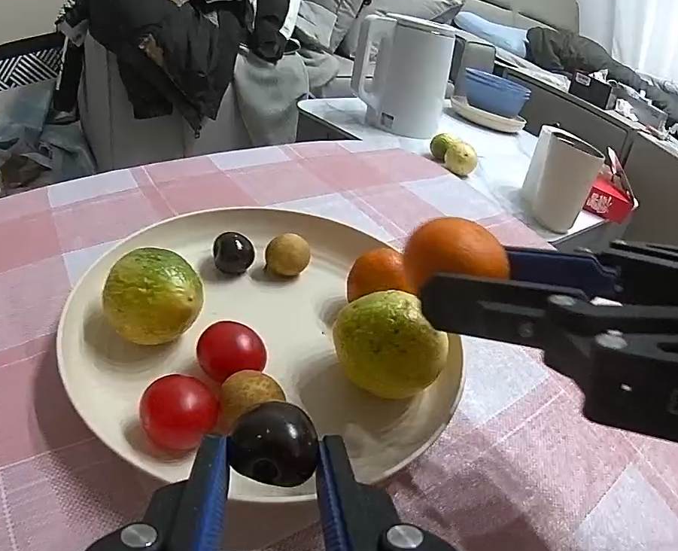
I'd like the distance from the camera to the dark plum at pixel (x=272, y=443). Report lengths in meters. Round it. 0.12 m from the camera.
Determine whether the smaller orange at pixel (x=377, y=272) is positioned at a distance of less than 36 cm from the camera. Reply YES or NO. YES
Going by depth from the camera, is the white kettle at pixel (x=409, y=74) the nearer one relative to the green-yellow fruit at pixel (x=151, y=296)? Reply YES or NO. NO
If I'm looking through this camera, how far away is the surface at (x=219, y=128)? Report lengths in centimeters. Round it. It's about 112 cm away.
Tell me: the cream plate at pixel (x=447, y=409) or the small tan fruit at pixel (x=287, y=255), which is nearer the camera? I'd say the cream plate.
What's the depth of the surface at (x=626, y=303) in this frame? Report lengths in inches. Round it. Roughly 6 in from the viewpoint.
